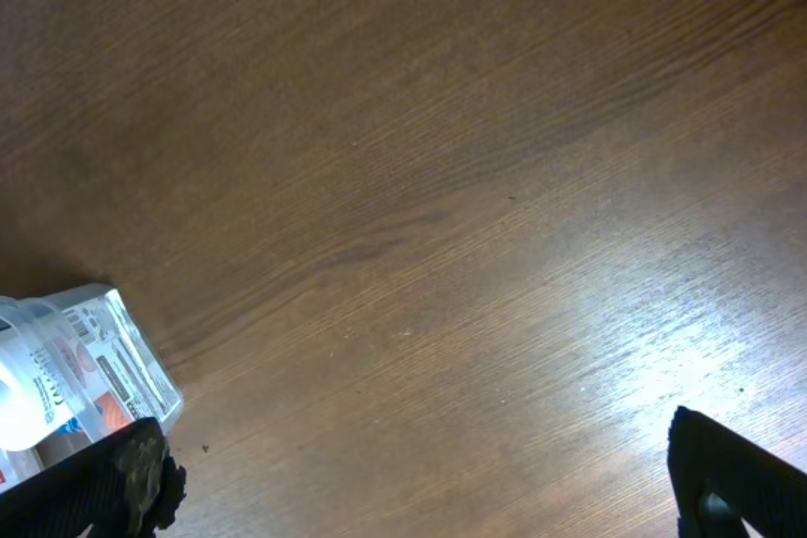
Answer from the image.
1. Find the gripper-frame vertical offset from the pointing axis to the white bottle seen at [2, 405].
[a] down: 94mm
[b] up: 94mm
a
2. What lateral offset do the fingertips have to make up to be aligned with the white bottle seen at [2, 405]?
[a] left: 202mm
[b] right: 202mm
a
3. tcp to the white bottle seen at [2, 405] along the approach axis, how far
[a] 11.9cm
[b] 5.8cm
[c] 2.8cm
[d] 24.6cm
a
